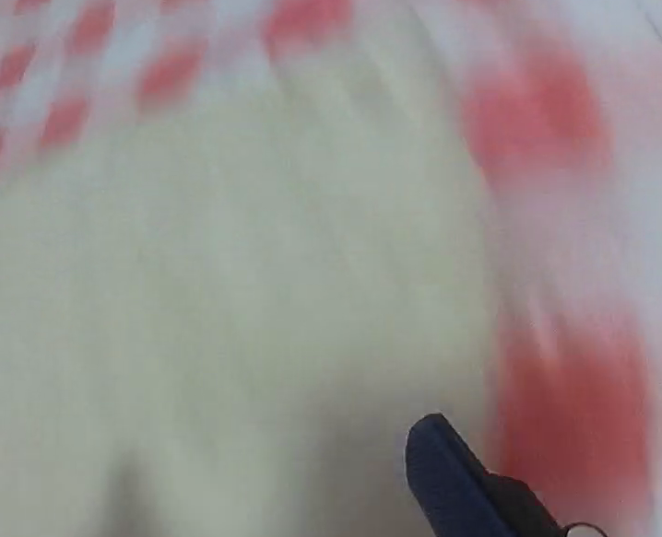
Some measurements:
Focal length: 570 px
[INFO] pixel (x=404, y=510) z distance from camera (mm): 177
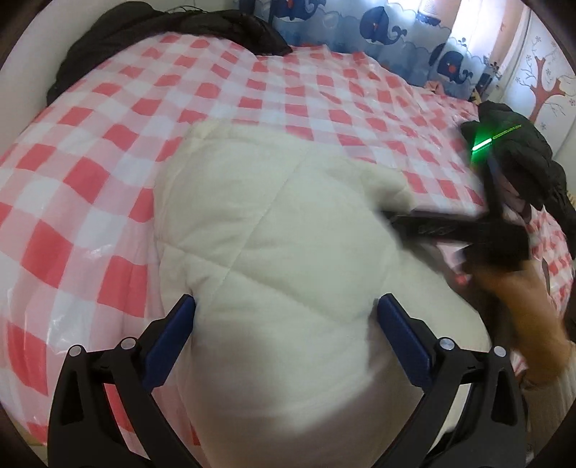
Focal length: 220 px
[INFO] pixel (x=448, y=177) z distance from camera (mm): 407
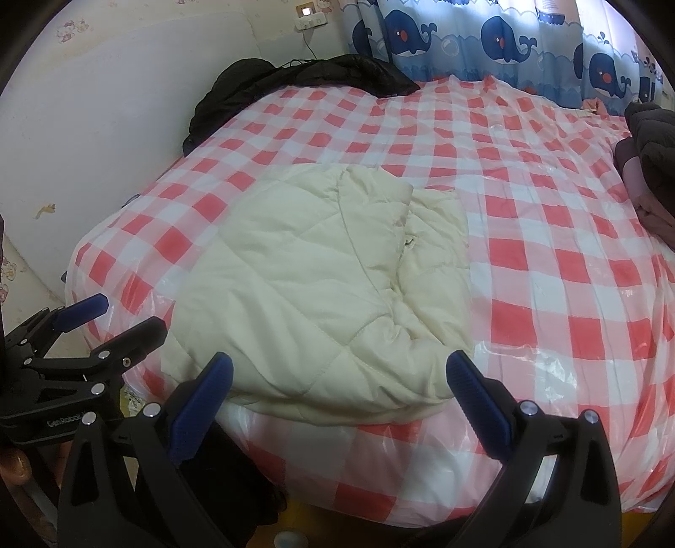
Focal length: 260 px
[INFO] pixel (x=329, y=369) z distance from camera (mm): 151
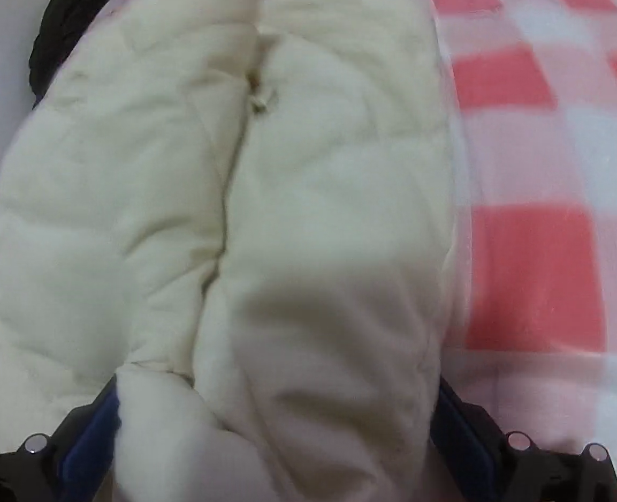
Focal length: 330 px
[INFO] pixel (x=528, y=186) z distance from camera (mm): 108
